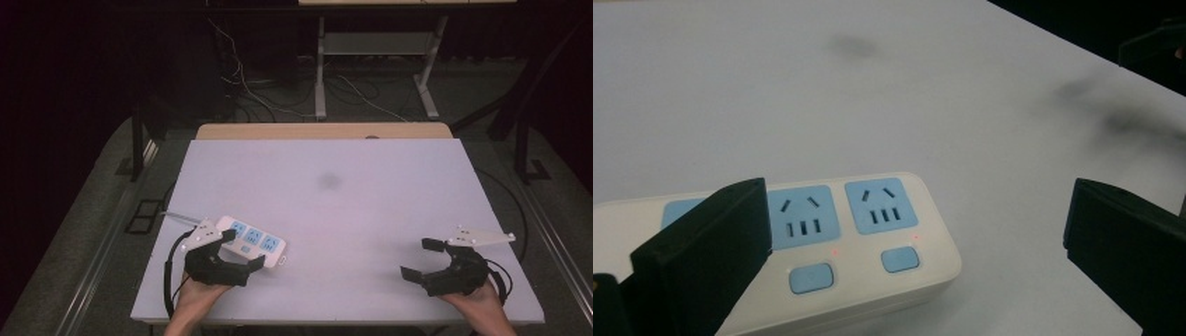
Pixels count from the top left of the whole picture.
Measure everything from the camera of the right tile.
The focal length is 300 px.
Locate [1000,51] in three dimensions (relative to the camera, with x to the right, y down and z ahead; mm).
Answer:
(157, -166, 427)

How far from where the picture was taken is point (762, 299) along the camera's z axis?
0.123 meters

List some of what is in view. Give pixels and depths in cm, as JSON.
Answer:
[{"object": "switches", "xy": [810, 277], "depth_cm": 13.3}]

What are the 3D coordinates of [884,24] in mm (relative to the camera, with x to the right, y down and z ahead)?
(-7, -193, 406)

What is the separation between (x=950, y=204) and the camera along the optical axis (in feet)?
0.712

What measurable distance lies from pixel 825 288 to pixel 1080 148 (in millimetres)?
286

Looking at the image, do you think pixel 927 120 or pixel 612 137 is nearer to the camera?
pixel 612 137

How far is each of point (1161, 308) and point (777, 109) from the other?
9.76 inches

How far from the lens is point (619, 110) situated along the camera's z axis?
0.691 ft

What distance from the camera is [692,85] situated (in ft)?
0.807

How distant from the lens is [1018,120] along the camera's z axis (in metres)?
0.314

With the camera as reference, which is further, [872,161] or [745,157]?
[872,161]

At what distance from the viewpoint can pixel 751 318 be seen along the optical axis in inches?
4.66

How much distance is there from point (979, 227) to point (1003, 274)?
3.4 cm

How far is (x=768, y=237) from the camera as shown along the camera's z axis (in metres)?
0.088

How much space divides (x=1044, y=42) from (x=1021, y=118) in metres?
0.254

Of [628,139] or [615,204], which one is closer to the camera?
[615,204]

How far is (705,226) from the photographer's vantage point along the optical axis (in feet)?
0.207
